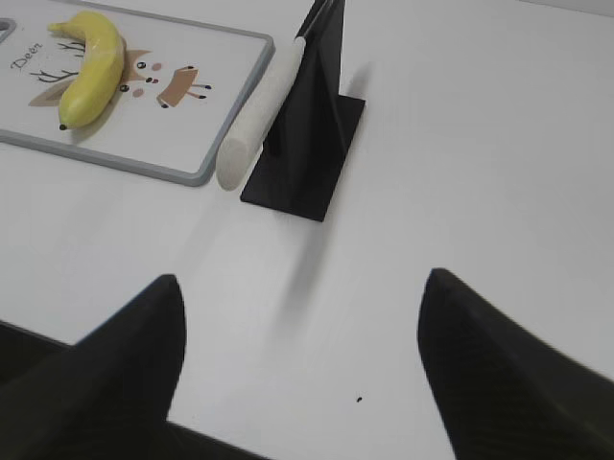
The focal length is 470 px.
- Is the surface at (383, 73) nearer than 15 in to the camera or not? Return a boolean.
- false
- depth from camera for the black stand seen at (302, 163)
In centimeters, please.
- 40.4 cm
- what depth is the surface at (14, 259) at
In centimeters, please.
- 38.6 cm
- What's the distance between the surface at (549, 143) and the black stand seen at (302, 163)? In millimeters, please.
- 241 mm
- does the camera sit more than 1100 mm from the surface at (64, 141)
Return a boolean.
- false
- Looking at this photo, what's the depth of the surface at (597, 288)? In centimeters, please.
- 37.0 cm
